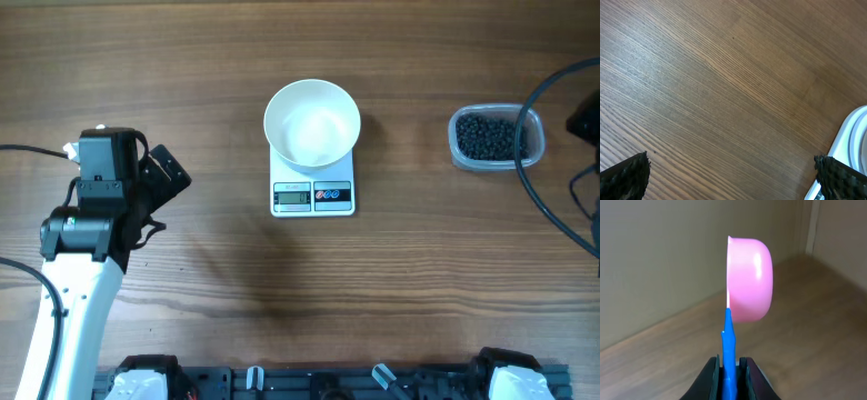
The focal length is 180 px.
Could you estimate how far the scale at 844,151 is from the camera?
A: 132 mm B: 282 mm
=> B
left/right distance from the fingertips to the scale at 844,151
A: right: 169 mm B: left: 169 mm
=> A
